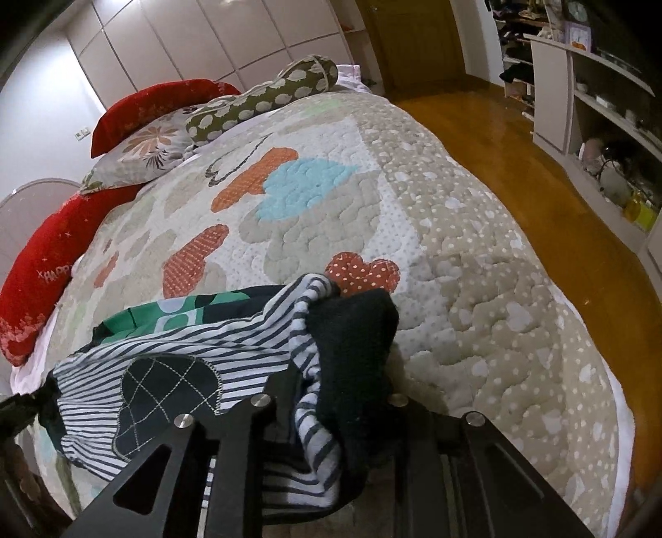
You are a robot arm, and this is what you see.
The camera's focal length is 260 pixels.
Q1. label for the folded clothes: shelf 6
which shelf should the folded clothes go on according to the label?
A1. they should go on shelf 6.

Q2. Would you say the floral pillow located at (141, 153) is behind the spot at (404, 466), depth-wise, from the camera's view?
A2. Yes

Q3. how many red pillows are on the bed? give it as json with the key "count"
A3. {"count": 2}

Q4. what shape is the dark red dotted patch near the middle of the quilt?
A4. it's shaped like a heart.

Q5. Which of the spotted bolster located at (265, 104) or the spot at (425, 87) is the shorter distance from the camera?
A5. The spotted bolster located at (265, 104)

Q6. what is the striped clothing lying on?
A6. it's lying on the quilt on the bed.

